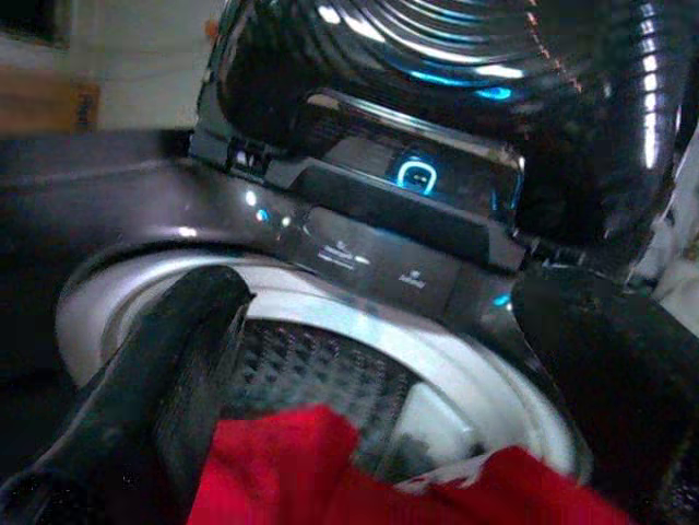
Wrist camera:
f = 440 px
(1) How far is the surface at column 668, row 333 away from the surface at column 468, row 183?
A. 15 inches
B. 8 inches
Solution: A.
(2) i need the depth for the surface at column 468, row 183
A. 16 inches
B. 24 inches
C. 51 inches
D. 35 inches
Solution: A.
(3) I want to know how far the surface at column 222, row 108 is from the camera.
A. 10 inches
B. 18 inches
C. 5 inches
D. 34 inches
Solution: B.
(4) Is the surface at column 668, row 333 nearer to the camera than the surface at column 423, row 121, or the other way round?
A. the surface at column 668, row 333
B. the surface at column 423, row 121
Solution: A.
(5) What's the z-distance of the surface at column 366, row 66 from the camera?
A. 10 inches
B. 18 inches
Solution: B.
